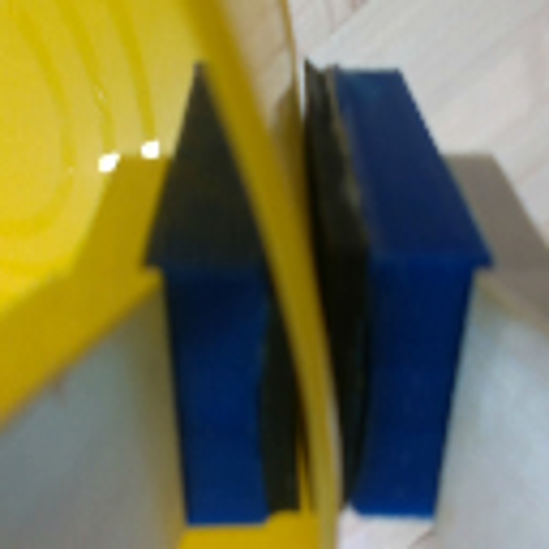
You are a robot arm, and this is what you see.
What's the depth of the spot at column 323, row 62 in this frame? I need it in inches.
13.3 in, roughly.

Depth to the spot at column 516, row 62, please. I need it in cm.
Roughly 34.6 cm from the viewpoint.

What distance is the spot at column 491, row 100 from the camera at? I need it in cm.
35.6 cm from the camera.

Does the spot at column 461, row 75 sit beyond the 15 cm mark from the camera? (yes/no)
Yes.

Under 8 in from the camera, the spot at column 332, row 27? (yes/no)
No.

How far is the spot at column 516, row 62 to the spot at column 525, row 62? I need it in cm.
About 0.6 cm, straight-line.

